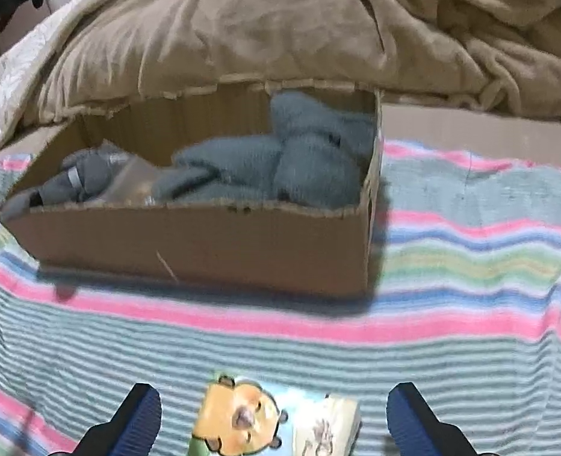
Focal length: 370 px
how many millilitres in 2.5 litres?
2.5 litres is 2,500 millilitres.
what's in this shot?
An open cardboard box holding dark grey cloth items sits on a striped cloth, with a small cartoon-animal item between the dark gripper tips and a tan blanket behind.
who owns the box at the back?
Can't tell who owns it from a photo.
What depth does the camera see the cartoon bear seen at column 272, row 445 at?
About 12.4 cm.
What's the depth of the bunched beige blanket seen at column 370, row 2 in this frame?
About 35.8 cm.
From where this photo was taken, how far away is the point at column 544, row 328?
About 14.5 cm.
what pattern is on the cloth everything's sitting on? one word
Stripes
